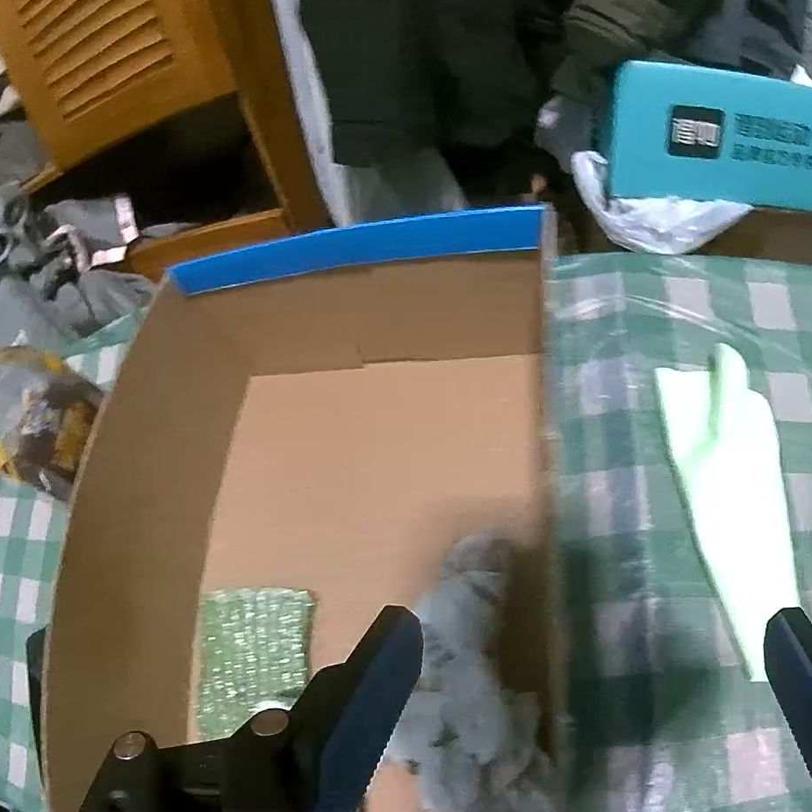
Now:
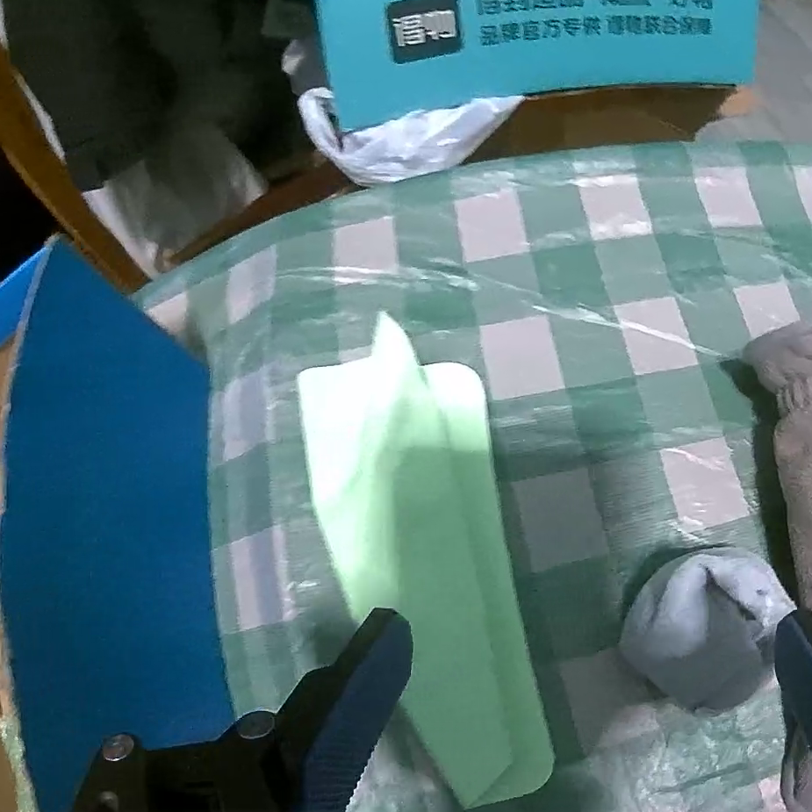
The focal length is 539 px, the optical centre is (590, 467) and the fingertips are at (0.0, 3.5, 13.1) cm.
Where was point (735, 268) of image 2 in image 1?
out of view
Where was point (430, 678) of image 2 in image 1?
[746, 584]
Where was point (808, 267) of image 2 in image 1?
out of view
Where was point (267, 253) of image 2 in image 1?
[610, 277]
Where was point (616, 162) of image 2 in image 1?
out of view
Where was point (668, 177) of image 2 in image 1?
out of view
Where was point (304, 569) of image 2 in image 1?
[660, 498]
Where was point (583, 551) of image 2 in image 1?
out of view
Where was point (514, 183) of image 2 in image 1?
[785, 281]
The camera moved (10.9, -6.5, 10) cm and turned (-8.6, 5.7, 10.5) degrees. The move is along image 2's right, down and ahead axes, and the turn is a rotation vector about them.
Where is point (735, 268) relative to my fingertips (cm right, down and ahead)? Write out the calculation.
Same point in image 1: out of view, so can't triangulate
Depth by eye: about 24.0 cm
Right of the camera: about 7.0 cm
Down from the camera: about -9.6 cm
Offset = (right, down, depth) - fingertips = (7.0, -9.6, 24.0) - (0.0, 3.5, 13.1) = (7.0, -13.1, 10.9) cm
If I closed now, would that point be between the fingertips? no
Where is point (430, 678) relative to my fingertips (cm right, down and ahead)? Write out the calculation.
Same point in image 1: (746, 584)
Lens distortion: too large to triangulate
Depth by eye: about 16.4 cm
Right of the camera: about -5.3 cm
Down from the camera: about 7.0 cm
Offset = (right, down, depth) - fingertips = (-5.3, 7.0, 16.4) - (0.0, 3.5, 13.1) = (-5.3, 3.5, 3.3) cm
If I closed now, would that point be between the fingertips? no
